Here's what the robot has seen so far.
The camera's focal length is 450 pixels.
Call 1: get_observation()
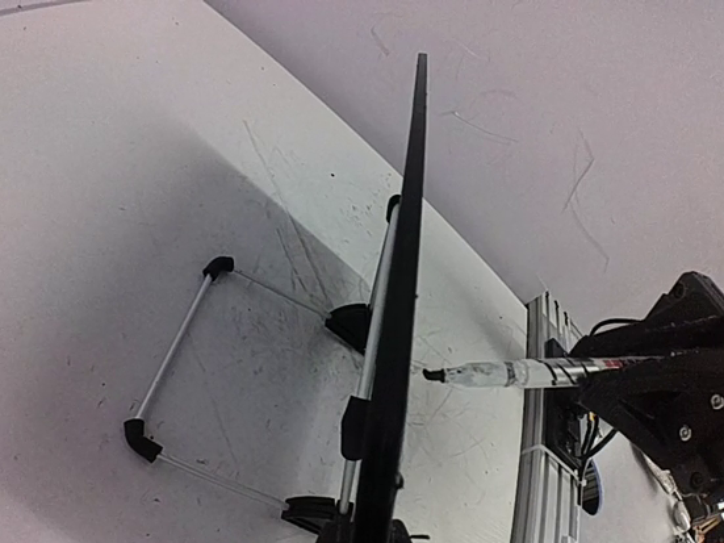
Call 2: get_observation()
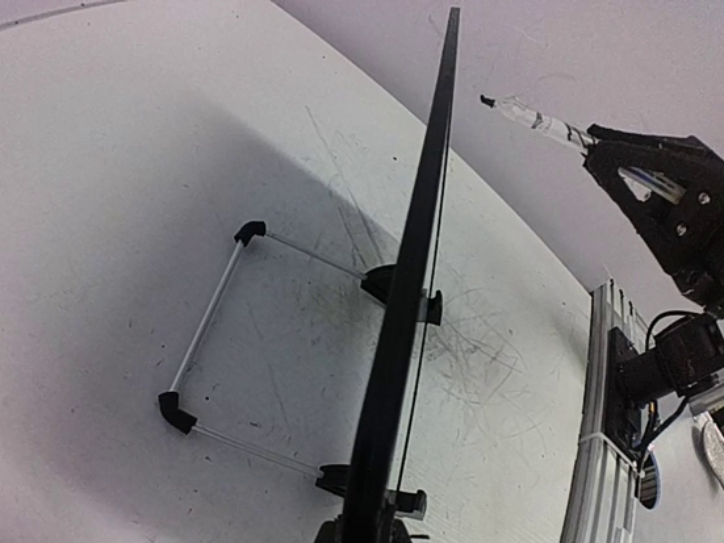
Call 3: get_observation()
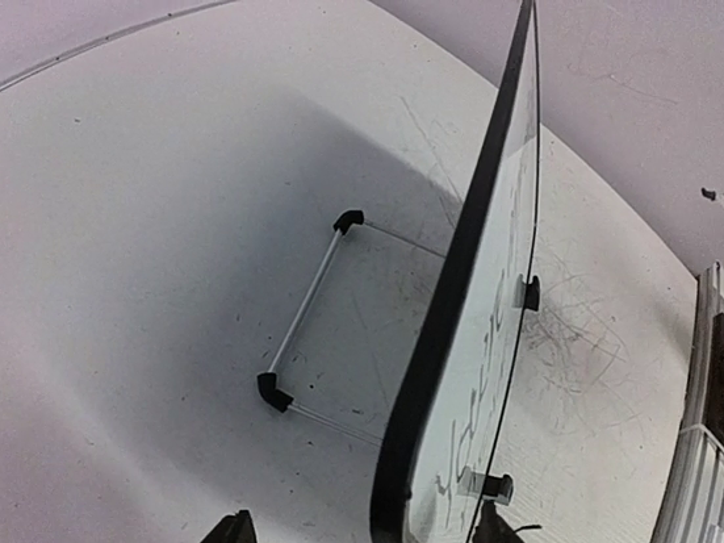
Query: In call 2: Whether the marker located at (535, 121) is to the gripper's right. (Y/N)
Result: Y
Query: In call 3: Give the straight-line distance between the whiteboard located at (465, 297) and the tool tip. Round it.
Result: About 0.06 m
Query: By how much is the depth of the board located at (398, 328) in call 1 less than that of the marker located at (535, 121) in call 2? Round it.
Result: 0.10 m
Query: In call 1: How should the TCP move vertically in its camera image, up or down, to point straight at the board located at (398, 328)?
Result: Up
